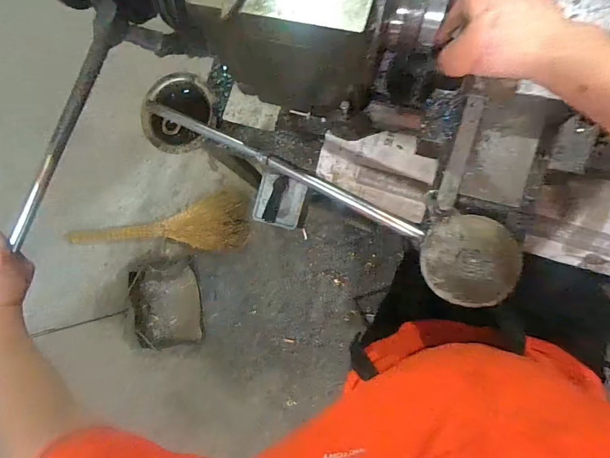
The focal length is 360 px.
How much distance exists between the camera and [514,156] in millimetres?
424

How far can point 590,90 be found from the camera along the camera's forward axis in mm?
279

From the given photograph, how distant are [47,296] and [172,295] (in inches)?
18.78

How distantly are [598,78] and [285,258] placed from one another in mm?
1169

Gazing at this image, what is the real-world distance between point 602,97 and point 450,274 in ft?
0.680

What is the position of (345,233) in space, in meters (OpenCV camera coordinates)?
(0.148, 0.019, 1.336)

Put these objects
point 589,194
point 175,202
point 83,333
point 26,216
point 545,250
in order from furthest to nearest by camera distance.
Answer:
point 175,202
point 83,333
point 545,250
point 589,194
point 26,216

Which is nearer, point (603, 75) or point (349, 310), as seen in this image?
point (603, 75)

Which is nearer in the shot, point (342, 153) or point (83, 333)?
point (342, 153)

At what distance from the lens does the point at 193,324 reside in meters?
1.400

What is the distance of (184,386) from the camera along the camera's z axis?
4.394ft

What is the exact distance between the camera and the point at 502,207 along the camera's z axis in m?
0.439

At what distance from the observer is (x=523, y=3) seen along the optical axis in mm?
297

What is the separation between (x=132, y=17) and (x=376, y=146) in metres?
0.380

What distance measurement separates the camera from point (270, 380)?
4.348 ft

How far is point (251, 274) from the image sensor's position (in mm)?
1413

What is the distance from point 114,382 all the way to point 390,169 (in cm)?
134.4

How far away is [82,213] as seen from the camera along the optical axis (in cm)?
144.2

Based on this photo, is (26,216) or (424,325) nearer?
(26,216)

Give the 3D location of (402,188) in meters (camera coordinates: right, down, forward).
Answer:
(0.156, -0.065, 0.595)

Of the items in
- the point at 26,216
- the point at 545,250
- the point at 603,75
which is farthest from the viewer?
the point at 545,250

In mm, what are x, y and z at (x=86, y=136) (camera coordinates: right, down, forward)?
(-867, -363, 1386)

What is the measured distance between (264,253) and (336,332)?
16.01 inches
